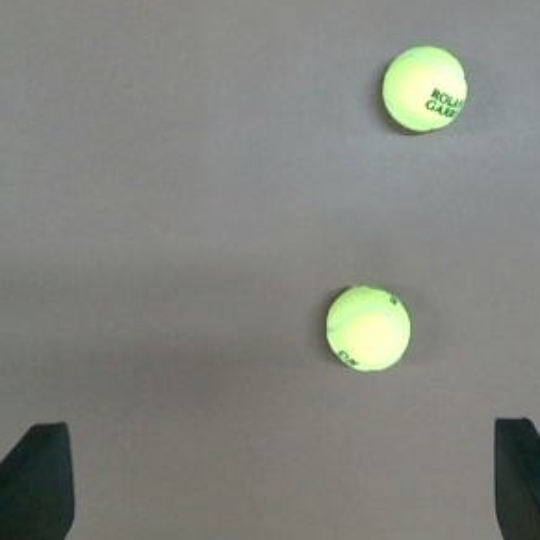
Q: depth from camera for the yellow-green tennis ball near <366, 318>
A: Seen from the camera, the yellow-green tennis ball near <366, 318> lies at a depth of 22.1 inches.
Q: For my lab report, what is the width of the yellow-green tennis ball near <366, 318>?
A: The width of the yellow-green tennis ball near <366, 318> is 2.5 inches.
